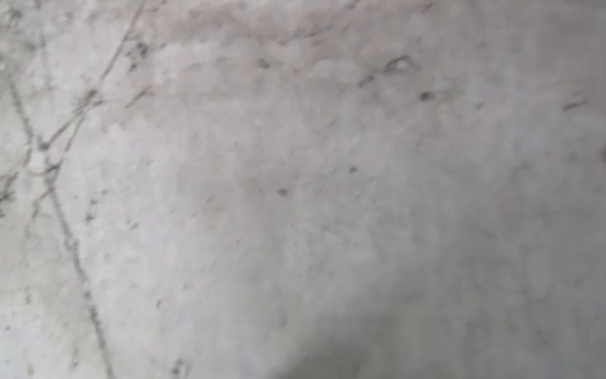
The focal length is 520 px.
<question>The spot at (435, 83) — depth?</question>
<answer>The spot at (435, 83) sits about 9.6 centimeters away.</answer>
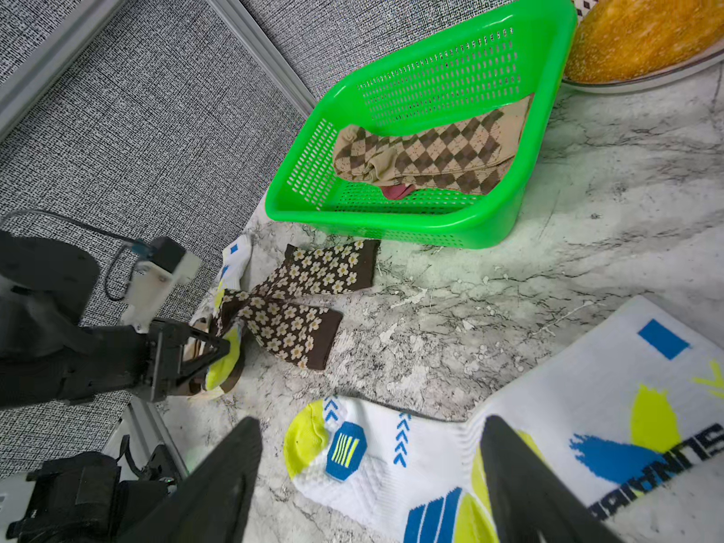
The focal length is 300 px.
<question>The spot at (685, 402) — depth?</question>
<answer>The spot at (685, 402) sits about 19.0 centimeters away.</answer>
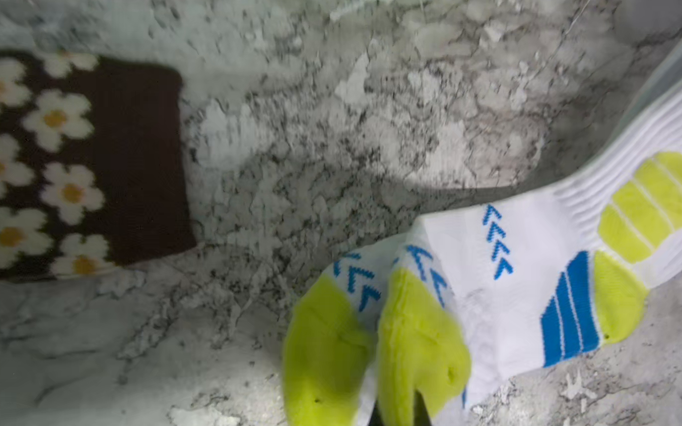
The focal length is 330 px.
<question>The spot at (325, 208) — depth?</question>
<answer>The spot at (325, 208) sits about 15.8 centimeters away.</answer>
